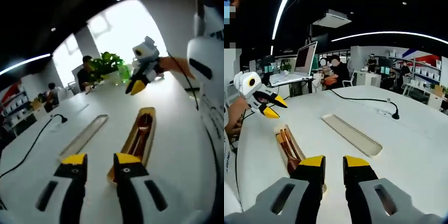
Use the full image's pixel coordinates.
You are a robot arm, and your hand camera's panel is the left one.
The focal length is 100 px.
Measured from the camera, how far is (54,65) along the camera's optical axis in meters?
3.510

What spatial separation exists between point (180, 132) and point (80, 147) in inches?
10.70

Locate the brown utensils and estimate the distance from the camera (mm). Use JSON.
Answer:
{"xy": [141, 138], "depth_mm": 217}

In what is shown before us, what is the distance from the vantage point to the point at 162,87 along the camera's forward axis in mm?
488

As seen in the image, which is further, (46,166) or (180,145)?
(46,166)

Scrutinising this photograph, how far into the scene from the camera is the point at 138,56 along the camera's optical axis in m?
0.267

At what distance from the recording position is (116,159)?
0.319ft

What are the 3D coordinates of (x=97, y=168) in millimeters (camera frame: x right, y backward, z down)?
(-29, -182, 120)

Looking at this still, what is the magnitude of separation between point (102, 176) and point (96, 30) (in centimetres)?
317.4

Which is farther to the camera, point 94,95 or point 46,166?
point 94,95

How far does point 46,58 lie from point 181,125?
5.417 metres

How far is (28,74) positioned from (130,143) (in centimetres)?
589.5

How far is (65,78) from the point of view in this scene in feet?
11.959

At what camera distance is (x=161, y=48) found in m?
1.724

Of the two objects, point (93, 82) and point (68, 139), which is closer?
point (68, 139)

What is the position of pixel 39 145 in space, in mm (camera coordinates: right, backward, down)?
(-325, -338, 154)

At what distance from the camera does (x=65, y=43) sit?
2707 millimetres

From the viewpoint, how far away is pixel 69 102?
0.946 meters
